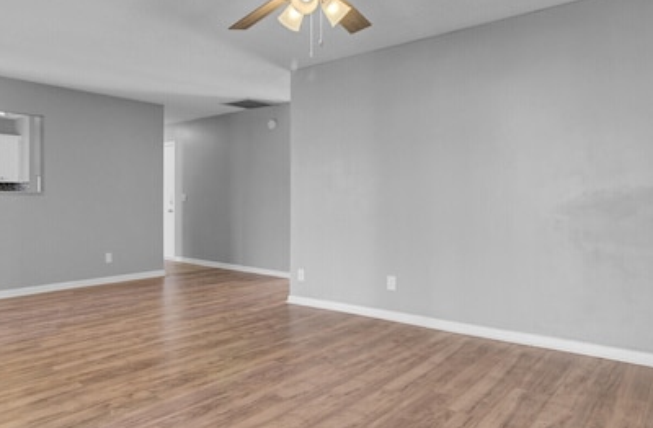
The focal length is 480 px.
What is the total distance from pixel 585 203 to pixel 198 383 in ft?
9.45

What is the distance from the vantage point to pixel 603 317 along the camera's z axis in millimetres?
3569

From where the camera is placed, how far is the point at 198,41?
405cm

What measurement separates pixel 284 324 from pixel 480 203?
6.30 ft

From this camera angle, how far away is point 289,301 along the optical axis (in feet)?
16.9

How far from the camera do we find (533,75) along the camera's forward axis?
12.4ft

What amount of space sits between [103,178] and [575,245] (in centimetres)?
529

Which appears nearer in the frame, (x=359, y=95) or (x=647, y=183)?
(x=647, y=183)

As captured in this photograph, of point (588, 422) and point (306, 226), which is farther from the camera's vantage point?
point (306, 226)

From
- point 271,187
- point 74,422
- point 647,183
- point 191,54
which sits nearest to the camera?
point 74,422

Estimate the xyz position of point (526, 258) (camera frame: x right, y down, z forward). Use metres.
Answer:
(1.47, 0.33, 3.85)

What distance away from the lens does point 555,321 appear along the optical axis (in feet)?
12.3

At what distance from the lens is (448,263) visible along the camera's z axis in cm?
420

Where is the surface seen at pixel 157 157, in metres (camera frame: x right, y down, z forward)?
(-2.44, -0.81, 6.69)

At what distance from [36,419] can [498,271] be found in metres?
3.29

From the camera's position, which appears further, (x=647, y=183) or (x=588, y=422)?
(x=647, y=183)

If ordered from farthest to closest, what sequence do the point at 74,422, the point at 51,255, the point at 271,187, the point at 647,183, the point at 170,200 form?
1. the point at 170,200
2. the point at 271,187
3. the point at 51,255
4. the point at 647,183
5. the point at 74,422

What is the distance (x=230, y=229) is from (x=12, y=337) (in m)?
4.18

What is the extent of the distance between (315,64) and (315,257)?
1961 mm

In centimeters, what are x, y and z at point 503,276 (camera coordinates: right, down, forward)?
(134, 48, 394)

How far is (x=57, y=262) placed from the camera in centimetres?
556

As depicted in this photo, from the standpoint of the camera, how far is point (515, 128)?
388 cm

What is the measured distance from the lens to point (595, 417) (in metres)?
2.63
